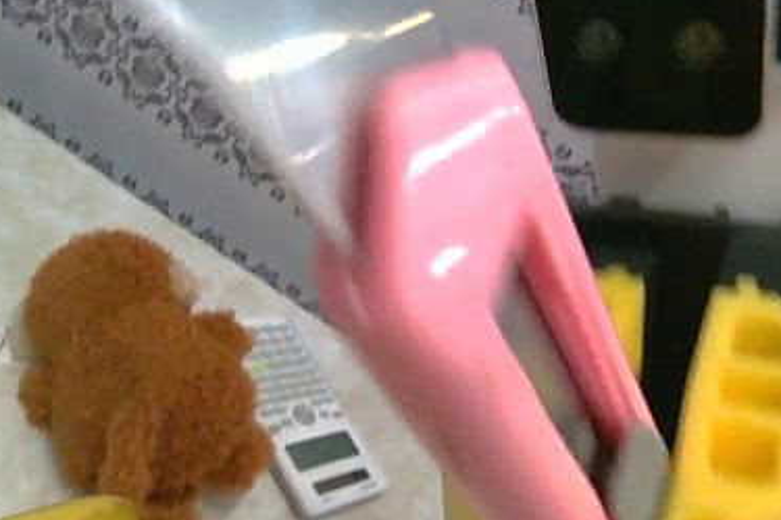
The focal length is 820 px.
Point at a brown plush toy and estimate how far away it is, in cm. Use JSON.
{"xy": [142, 385], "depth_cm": 45.2}
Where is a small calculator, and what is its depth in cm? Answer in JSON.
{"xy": [321, 462], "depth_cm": 57.9}
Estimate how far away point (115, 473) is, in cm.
42.2
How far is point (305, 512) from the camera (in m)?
0.54
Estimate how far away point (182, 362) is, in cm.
46.6
